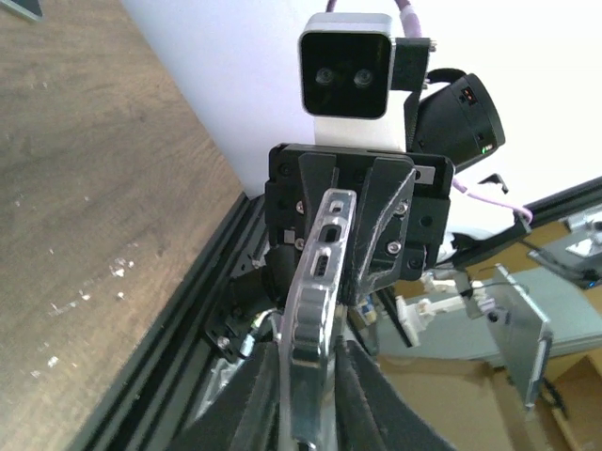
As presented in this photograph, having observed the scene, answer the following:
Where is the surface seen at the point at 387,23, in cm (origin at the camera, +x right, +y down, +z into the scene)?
(3.6, -9.0, 15.9)

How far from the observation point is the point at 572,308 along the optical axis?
3244 millimetres

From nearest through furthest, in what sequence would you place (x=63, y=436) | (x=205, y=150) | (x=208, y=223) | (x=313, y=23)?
(x=313, y=23) < (x=63, y=436) < (x=208, y=223) < (x=205, y=150)

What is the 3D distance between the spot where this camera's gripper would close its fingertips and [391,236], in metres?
0.104

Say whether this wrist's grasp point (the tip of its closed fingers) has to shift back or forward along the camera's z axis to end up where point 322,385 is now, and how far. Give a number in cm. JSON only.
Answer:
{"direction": "back", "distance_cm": 2.8}

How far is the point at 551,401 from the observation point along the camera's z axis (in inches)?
130.40

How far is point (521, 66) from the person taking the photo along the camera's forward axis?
63.3 cm

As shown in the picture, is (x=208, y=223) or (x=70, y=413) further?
(x=208, y=223)

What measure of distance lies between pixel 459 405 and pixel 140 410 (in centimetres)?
329.2

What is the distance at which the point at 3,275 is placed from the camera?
0.943 ft

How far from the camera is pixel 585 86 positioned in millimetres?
637

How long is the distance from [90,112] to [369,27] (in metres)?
0.412

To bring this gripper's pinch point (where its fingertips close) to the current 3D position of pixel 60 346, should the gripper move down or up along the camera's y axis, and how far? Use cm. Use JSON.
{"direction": "down", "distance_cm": 6.4}

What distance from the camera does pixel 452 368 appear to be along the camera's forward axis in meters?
3.334

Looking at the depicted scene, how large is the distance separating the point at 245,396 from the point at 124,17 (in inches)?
28.16

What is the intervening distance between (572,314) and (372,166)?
12.977ft

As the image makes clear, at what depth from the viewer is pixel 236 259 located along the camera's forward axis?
23.21 inches

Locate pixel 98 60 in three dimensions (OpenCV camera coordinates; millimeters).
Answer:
(-282, -229, 497)

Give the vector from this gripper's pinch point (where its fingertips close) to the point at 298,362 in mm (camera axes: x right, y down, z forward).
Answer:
(-2, -6, -15)

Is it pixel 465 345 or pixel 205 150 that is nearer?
pixel 205 150

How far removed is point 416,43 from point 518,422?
362.4 cm

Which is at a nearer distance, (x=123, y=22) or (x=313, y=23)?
(x=313, y=23)

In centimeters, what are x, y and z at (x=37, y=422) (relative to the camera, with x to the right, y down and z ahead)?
(-19.8, 14.3, 26.9)

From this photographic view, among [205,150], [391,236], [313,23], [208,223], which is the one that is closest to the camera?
[313,23]

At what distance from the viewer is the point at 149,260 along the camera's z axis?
0.432 meters

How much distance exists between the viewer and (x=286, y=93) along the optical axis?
0.701 metres

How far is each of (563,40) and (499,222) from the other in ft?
1.297
